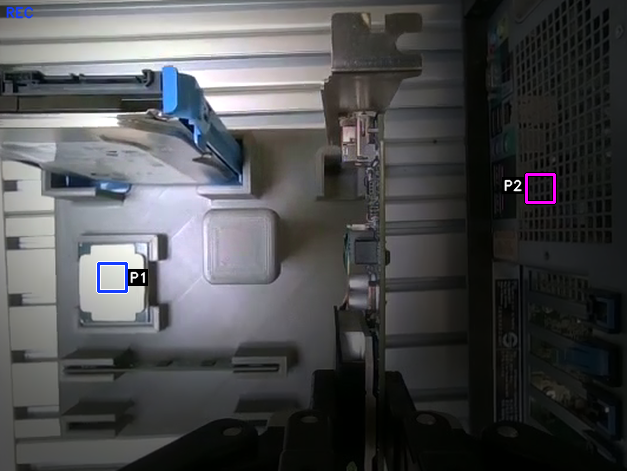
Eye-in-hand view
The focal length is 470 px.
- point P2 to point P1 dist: 26 cm.
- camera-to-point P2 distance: 24 cm.
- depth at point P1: 30 cm.
